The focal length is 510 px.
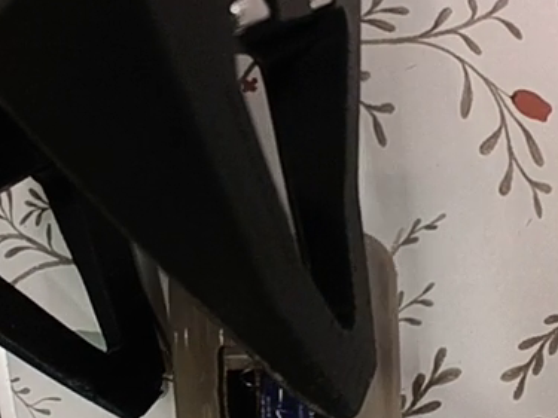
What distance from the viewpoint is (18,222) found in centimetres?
13.1

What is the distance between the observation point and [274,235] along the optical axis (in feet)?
0.18

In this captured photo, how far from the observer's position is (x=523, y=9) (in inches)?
4.80

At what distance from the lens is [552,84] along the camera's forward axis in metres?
0.12

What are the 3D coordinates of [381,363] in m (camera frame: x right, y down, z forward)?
(0.021, 0.032, 0.100)

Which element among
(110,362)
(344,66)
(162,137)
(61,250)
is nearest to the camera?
(162,137)

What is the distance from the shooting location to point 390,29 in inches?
4.95

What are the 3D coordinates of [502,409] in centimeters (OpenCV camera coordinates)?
(5.4, 4.9, 10.8)

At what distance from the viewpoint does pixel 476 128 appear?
0.391 feet

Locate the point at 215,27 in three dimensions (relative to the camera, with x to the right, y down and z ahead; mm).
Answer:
(-5, -16, 41)

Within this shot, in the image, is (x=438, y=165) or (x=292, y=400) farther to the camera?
(x=438, y=165)

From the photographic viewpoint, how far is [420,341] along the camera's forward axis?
4.47 inches

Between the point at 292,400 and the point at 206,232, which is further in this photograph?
the point at 292,400

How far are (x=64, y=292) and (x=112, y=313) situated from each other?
0.084 feet

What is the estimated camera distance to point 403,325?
0.12 m

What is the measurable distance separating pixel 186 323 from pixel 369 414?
43 millimetres

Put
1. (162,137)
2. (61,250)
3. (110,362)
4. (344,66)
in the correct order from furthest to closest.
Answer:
1. (61,250)
2. (110,362)
3. (344,66)
4. (162,137)

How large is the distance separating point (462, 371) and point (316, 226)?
59 mm

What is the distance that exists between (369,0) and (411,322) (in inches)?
3.31

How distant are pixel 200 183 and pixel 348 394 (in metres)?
0.05

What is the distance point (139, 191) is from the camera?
0.05 meters
